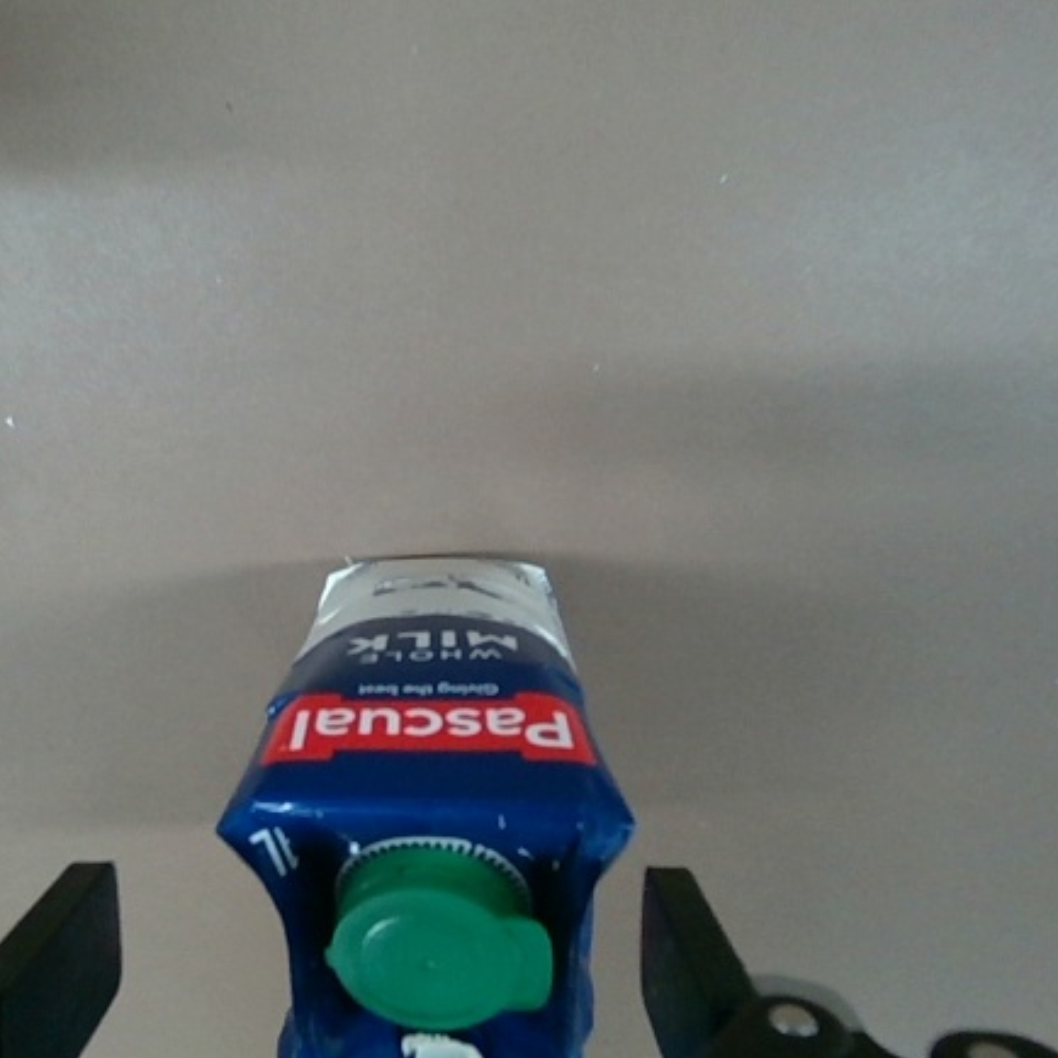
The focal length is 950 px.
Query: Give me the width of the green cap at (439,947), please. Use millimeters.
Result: Something like 32 mm.
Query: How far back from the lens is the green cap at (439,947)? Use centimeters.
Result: The green cap at (439,947) sits about 14.0 cm away.
